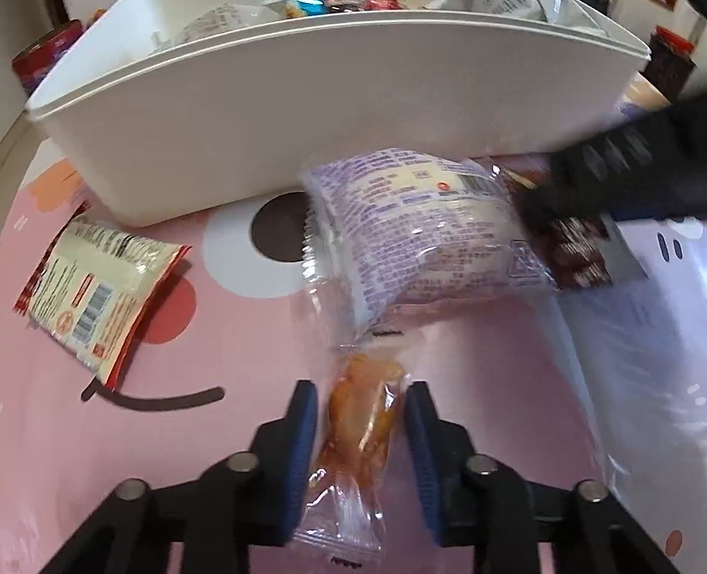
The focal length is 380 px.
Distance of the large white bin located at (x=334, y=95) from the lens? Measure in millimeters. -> 129 mm
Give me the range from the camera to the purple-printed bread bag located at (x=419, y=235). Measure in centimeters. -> 11.6 cm
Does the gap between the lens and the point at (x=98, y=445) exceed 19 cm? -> No
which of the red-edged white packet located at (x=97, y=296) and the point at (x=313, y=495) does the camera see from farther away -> The red-edged white packet located at (x=97, y=296)
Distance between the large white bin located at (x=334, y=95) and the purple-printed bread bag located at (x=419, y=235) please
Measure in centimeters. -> 6.5 cm
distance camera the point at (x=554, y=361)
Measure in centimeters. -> 13.1 cm
